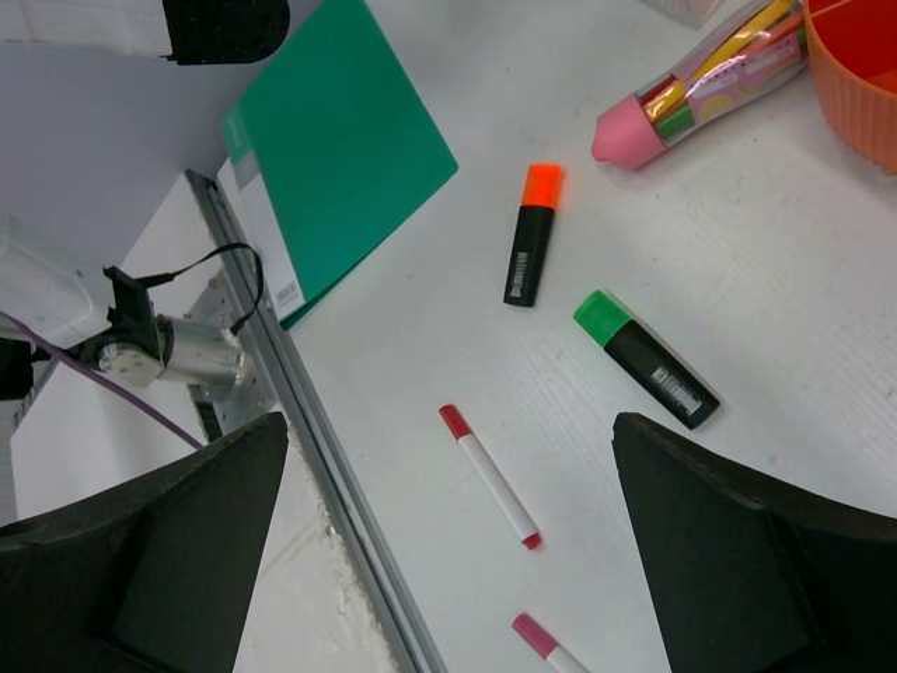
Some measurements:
the orange-capped highlighter at 547,175 approach-axis distance ahead of gripper: 10.7 inches
the orange-capped highlighter at 547,175 offset left or right of the gripper: 2.8 inches right
